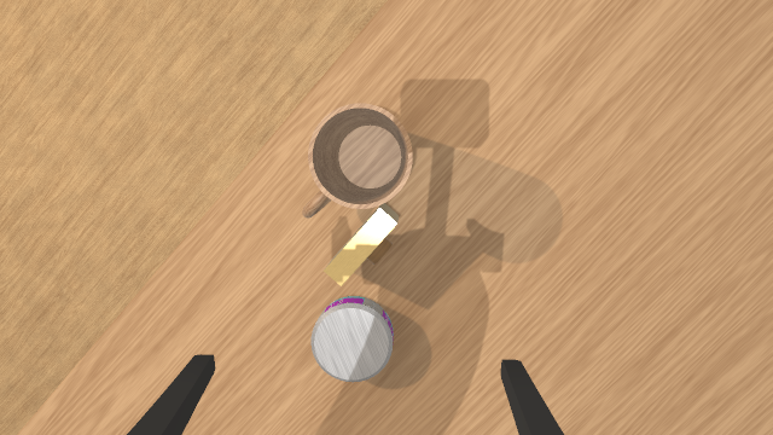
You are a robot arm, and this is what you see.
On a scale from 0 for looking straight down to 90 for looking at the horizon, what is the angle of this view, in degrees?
7°
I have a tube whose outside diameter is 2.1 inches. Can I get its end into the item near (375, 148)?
yes
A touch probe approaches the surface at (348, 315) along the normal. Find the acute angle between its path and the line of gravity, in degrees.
0°
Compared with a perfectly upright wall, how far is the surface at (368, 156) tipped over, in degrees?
90°
